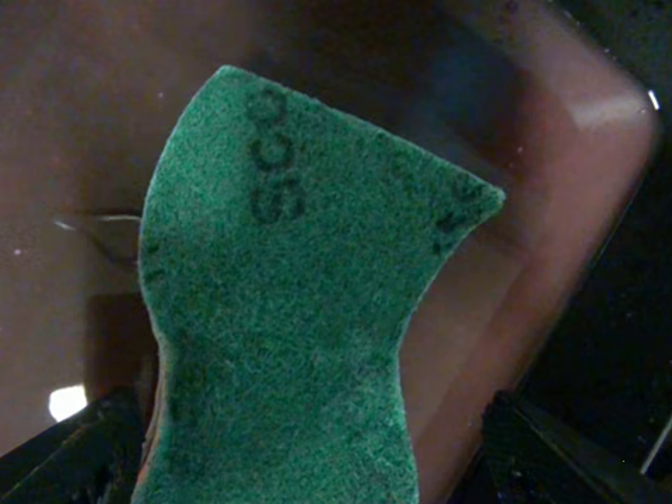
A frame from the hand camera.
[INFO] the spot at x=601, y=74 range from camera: 14.3 cm.
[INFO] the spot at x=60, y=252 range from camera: 10.7 cm.
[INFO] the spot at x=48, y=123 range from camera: 10.5 cm.
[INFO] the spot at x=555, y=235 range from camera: 14.4 cm.
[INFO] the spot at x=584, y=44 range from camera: 14.0 cm.
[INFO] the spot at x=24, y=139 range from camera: 10.4 cm.
